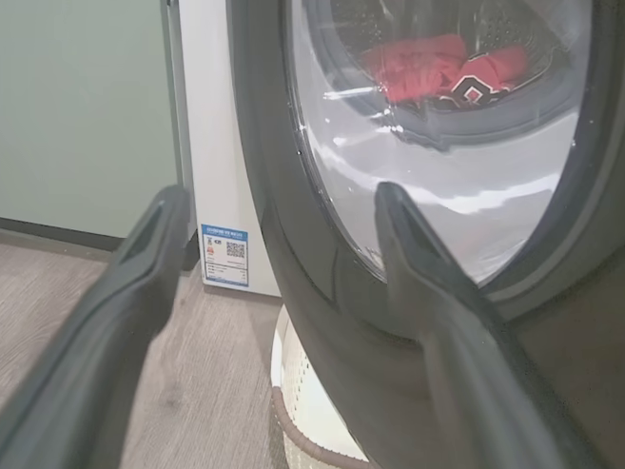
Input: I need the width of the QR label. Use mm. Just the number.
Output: 72
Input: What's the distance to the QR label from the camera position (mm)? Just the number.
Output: 702
